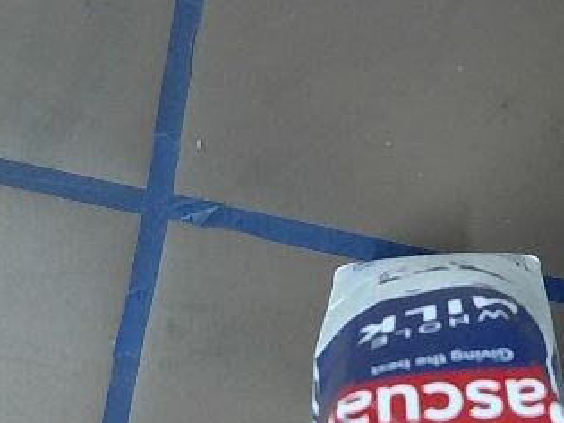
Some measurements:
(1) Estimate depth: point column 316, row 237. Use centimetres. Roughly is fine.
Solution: 32cm
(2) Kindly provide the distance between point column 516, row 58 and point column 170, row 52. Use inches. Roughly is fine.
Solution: 5in
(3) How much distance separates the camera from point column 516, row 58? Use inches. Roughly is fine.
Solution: 12in
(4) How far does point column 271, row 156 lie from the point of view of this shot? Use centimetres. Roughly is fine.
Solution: 32cm
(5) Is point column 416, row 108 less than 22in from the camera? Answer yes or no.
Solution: yes
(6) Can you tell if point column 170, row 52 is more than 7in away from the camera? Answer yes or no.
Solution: yes
